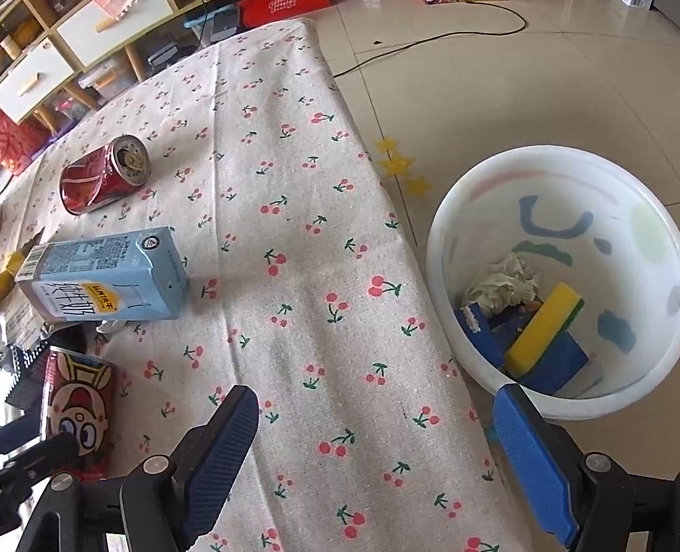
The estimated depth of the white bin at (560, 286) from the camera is twenty-eight centimetres.
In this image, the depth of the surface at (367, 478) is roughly sixteen centimetres.
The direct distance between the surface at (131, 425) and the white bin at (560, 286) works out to thirty-five centimetres.
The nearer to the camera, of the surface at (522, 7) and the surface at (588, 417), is the surface at (588, 417).
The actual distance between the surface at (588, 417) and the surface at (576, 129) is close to sixty-six centimetres.
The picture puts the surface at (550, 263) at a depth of thirty-four centimetres.
